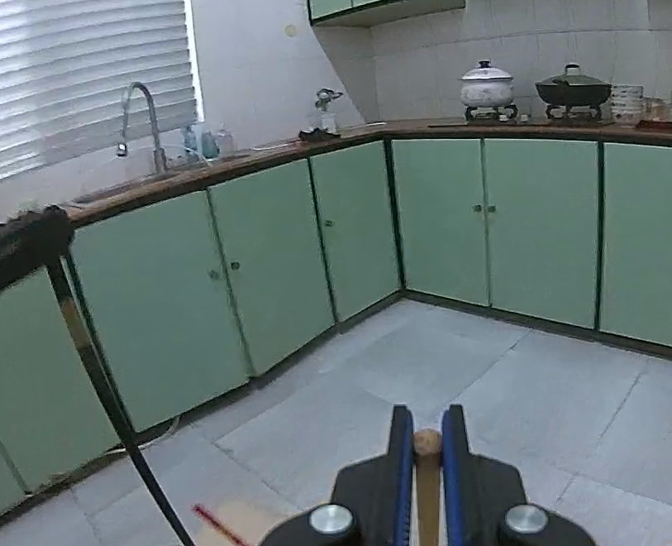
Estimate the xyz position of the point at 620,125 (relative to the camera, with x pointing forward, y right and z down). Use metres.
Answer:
(1.447, 0.923, -0.510)

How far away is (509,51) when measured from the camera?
2.076 meters

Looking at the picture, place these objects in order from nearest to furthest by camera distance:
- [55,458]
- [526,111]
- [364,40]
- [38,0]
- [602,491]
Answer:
[602,491] < [55,458] < [38,0] < [526,111] < [364,40]

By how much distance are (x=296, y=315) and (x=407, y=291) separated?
2.122 feet

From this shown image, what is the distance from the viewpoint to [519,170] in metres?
1.693

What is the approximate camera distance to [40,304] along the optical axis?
1.288 m

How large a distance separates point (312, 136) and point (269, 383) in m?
0.983

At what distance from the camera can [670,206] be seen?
4.296ft

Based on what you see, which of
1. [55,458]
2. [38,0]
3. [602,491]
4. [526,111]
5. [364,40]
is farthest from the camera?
[364,40]

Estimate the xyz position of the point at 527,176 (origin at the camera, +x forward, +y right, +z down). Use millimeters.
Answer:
(1676, 665, -347)

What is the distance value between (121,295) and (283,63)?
55.83 inches

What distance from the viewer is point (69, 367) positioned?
1.369m

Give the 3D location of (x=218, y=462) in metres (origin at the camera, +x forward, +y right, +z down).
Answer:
(1.440, -0.372, 0.563)

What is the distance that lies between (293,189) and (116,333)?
798 mm

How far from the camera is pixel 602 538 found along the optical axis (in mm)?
902

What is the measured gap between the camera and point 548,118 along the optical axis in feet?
5.800

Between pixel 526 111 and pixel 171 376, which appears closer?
pixel 171 376

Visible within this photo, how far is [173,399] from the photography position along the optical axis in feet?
5.274

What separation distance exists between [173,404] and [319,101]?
60.30 inches

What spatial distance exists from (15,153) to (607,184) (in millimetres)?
2103

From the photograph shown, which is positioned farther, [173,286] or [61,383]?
[173,286]

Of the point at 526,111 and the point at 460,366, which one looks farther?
the point at 526,111

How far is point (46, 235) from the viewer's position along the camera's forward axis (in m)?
0.172
